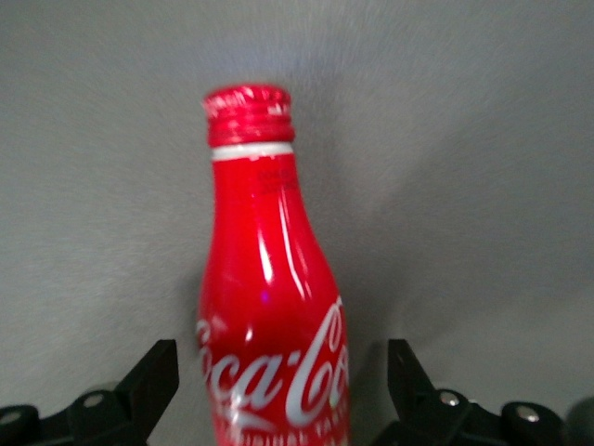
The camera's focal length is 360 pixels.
how much farther the surface at (x=47, y=255) is than the surface at (x=239, y=126): 31 millimeters
sensor-to-surface at (x=453, y=241) distance: 153 millimeters
the surface at (x=361, y=271) depth value: 154 millimeters
3D dist the surface at (x=47, y=255) to the surface at (x=361, y=271): 132 millimeters
the surface at (x=179, y=284) depth estimate: 152 millimeters
d(the surface at (x=453, y=241), the surface at (x=266, y=201)): 85 millimeters
